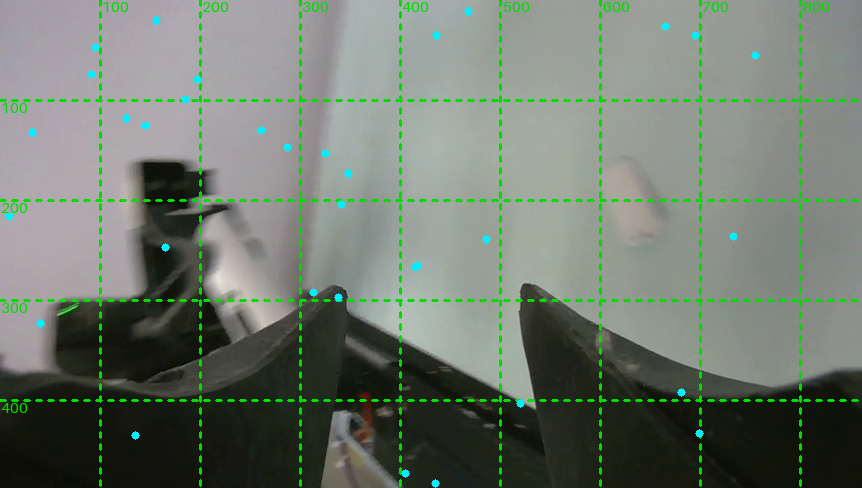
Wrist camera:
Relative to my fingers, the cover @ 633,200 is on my right.
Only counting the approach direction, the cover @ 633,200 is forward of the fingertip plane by 12.6 centimetres.
